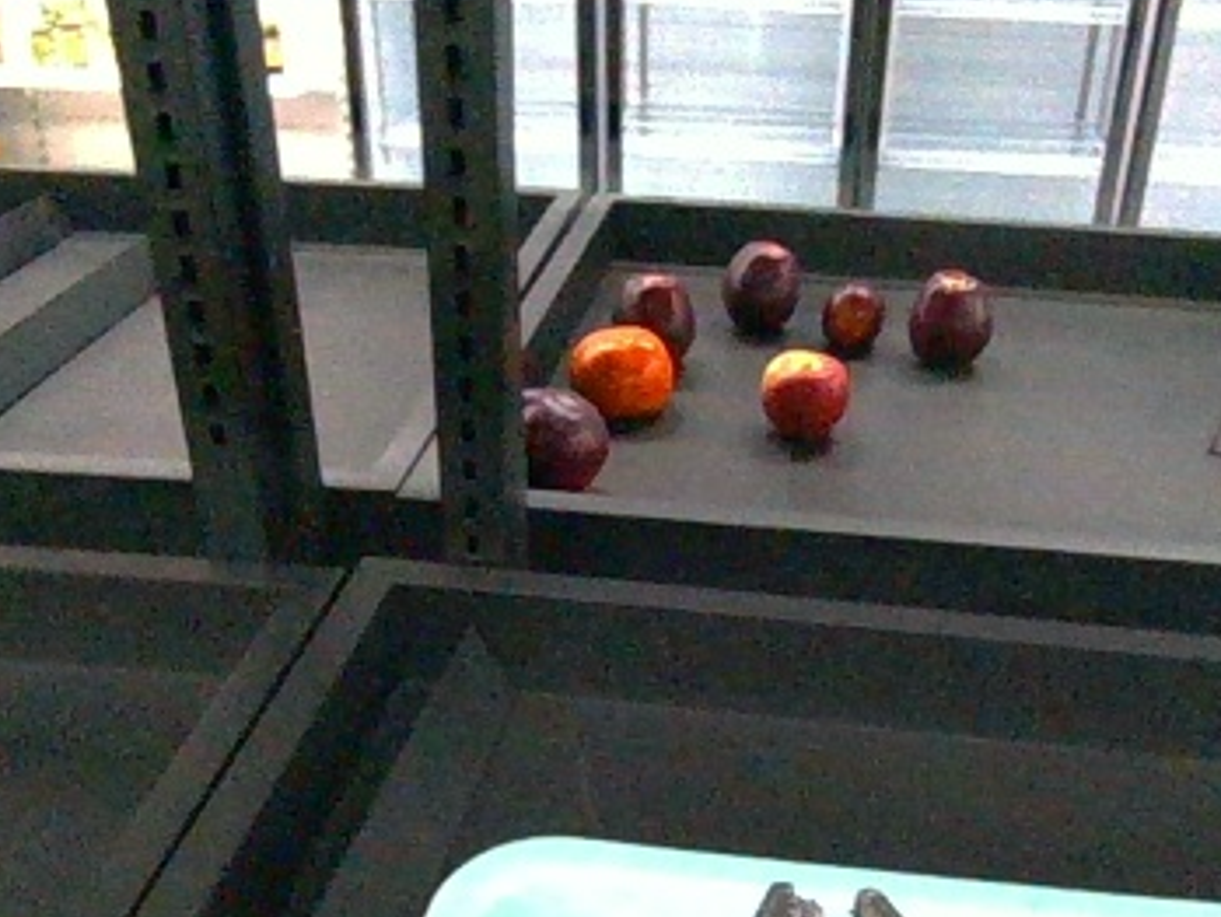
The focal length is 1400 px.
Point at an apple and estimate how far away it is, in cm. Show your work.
Location: (809, 386)
Edge pixels: (804, 351), (804, 442)
Size in the image = 442 - 351 = 91 px
Physical size ~ 7.9 cm
Depth = focal length * physical size / size in the image = 1400 * 7.9 / 91 = 121.5 cm
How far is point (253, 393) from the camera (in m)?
0.820
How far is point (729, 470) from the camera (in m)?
1.188
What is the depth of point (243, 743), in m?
0.716
